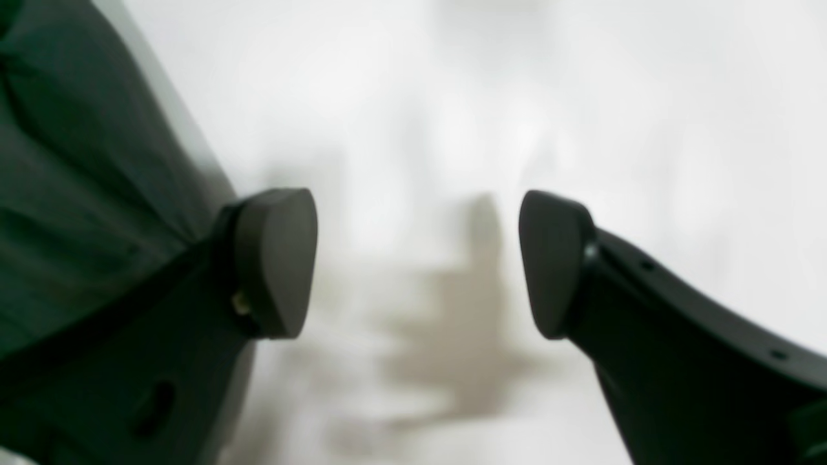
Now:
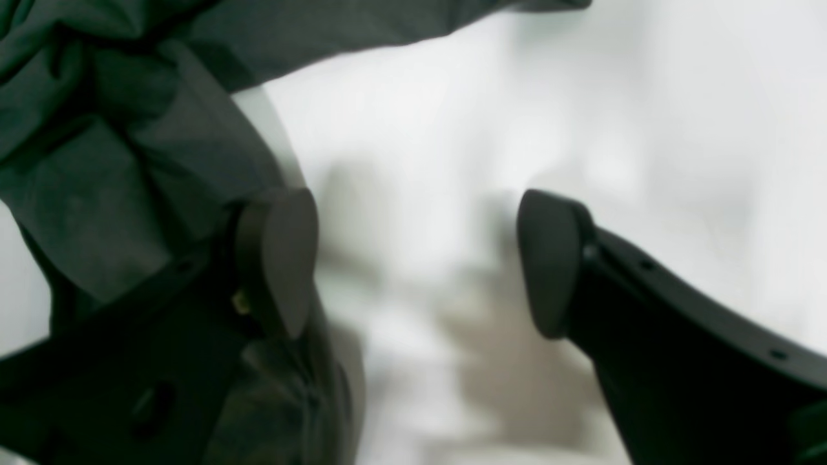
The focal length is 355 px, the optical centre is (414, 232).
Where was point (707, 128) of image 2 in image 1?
[518, 17]
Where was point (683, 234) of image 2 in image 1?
[510, 108]
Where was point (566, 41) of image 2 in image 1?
out of view
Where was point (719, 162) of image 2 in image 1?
[530, 45]
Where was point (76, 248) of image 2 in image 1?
out of view
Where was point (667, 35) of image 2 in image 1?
out of view
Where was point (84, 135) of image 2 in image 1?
out of view
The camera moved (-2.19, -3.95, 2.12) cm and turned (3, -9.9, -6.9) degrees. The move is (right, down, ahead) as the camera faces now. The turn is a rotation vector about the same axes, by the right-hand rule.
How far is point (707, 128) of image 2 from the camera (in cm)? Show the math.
In image 1: (518, 17)
Lens distortion: small
Without the rotation = (518, 17) rotated by (-3, 9.9, 6.9) degrees = (610, 45)
Disparity in x = 610 - 707 = -97 px
Pixels from centre = 610 - 414 = 196 px
Depth = (focal length * move right - pixels from centre * move ahead) / disparity = (355 * (-2.19) - 196 * 2.12) / (-97) = (-777.45 - 415.52) / (-97) = -1192.97 / (-97) = 12.3 cm
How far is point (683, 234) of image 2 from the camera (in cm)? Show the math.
In image 1: (510, 108)
Lens distortion: small
Without the rotation = (510, 108) rotated by (-3, 9.9, 6.9) degrees = (592, 138)
Disparity in y = 138 - 234 = -96 px
Pixels from centre = 138 - 232 = -94 px
Depth = (focal length * move down - pixels from centre * move ahead) / disparity = (355 * (-3.95) - (-94) * 2.12) / (-96) = (-1402.25 - (-199.28)) / (-96) = -1202.97 / (-96) = 12.5 cm
